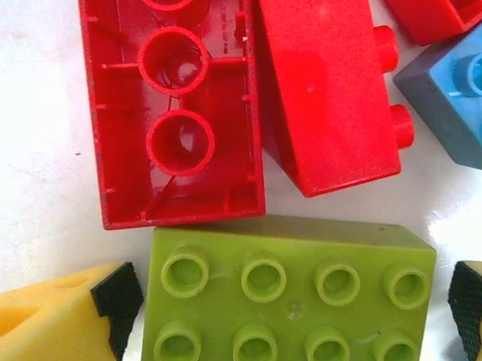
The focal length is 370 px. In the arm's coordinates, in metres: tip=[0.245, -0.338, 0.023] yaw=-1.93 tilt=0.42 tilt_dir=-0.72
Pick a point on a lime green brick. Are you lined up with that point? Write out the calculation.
Lime green brick: at (289, 279)
Spot straight below the gripper: (290, 280)
Offset right in the picture: about -0.002 m
Offset up in the picture: about 0.007 m
Picture right, in the arm's axes = (cos(yaw), sin(yaw)) = (cos(-1.93), sin(-1.93)) = (-0.352, -0.936)
Picture up, in the arm's axes = (-sin(yaw), cos(yaw)) = (0.936, -0.352)
Move = offset right * picture right + offset up * picture up = -0.002 * (-0.352, -0.936) + 0.007 * (0.936, -0.352) = (0.007, -0.001) m
Goal = tip + move = (0.245, -0.338) + (0.007, -0.001) = (0.252, -0.339) m
Distance to move = sqrt(0.007^2 + (-0.001)^2) = 0.007 m
Lined up (within 0.02 m)? 0.007 < 0.02, so yes
